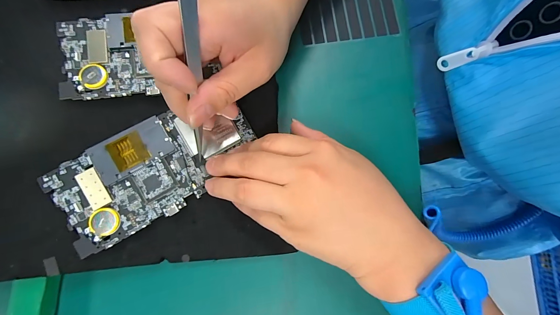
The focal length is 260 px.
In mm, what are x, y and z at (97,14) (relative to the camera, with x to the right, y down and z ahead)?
(-155, -121, 220)

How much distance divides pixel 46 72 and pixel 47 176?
8.4 cm

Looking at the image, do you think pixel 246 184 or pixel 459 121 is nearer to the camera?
pixel 246 184

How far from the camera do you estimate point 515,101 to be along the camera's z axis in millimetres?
166

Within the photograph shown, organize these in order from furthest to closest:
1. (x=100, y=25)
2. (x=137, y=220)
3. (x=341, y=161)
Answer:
(x=100, y=25), (x=137, y=220), (x=341, y=161)

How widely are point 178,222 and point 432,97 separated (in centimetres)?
28.0

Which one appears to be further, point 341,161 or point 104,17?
point 104,17

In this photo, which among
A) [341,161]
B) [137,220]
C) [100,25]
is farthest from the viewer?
[100,25]

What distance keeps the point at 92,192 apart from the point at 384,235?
0.675ft

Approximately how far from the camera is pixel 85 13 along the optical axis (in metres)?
0.219

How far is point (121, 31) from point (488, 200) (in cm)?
39.1

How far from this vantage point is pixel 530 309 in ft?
3.295

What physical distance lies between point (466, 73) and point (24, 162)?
1.075 ft

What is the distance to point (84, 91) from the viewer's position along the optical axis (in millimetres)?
207

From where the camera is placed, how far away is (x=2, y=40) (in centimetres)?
20.6

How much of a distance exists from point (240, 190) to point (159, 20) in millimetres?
104

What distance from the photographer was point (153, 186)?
20.4 cm

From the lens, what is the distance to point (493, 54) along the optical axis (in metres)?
0.160

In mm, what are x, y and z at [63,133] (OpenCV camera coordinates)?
(-169, -18, 202)

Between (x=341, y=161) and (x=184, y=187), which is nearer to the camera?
(x=341, y=161)

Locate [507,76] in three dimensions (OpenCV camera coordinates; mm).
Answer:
(145, -52, 165)

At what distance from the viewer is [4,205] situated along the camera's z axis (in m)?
0.188

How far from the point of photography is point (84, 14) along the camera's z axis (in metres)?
0.218
